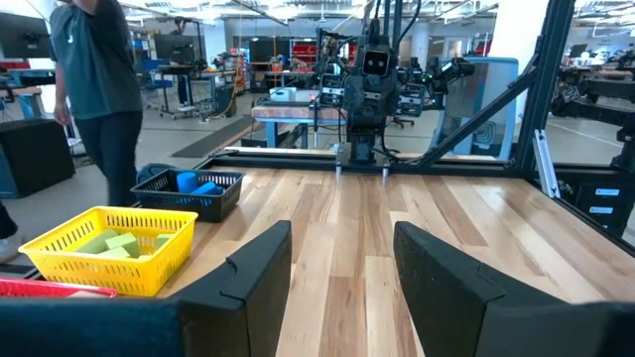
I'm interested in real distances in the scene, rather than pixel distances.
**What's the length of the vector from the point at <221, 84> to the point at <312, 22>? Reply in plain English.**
As the crow flies, the point at <221, 84> to the point at <312, 22> is 1.42 m.

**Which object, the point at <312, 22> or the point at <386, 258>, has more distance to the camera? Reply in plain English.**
Comparing the point at <312, 22> with the point at <386, 258>, the object at greater depth is the point at <312, 22>.

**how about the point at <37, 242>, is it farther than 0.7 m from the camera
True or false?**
false

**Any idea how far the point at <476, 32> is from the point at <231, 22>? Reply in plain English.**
The distance from the point at <476, 32> to the point at <231, 22> is 2.89 m.

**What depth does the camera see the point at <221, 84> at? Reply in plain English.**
The camera sees the point at <221, 84> at a depth of 4.25 m.

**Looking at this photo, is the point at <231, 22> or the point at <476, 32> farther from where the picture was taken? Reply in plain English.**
Of the point at <231, 22> and the point at <476, 32>, the more distant from the viewpoint is the point at <231, 22>.

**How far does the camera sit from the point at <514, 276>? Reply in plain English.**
The point at <514, 276> sits 0.39 m from the camera.

